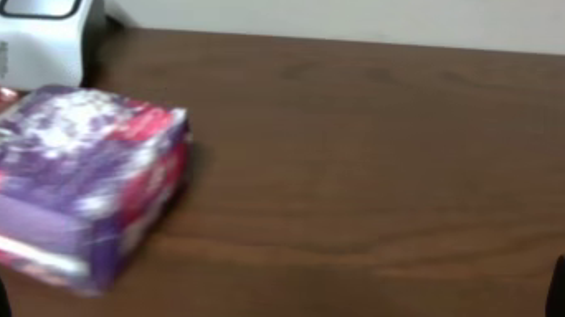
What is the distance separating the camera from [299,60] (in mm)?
555

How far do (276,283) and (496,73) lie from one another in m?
0.368

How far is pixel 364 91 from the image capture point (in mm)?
505

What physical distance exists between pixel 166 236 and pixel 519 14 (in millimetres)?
460

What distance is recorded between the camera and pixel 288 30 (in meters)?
0.598

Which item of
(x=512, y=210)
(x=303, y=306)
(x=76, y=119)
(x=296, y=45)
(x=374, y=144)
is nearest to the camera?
(x=303, y=306)

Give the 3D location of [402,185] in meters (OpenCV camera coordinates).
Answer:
(0.086, 0.019, 0.392)

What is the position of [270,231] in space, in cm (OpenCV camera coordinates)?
(-0.8, 4.6, 34.5)

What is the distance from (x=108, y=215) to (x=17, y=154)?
74mm

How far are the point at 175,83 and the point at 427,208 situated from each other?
258mm

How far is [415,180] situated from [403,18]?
0.256 metres

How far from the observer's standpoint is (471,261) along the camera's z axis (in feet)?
1.099

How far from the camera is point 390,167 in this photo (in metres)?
0.410

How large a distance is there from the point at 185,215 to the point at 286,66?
23.6cm

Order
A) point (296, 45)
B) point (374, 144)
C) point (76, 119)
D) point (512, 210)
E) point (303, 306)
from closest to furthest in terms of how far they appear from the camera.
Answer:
1. point (303, 306)
2. point (76, 119)
3. point (512, 210)
4. point (374, 144)
5. point (296, 45)

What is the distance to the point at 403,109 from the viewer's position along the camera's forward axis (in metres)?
0.483

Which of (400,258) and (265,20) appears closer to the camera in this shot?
(400,258)

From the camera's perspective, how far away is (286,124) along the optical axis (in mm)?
450

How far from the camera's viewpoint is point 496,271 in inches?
12.99

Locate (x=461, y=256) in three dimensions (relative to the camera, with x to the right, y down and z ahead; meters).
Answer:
(0.110, 0.060, 0.338)

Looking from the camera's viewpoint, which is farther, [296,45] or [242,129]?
[296,45]

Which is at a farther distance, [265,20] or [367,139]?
[265,20]

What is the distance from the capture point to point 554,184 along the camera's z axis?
40.6 cm
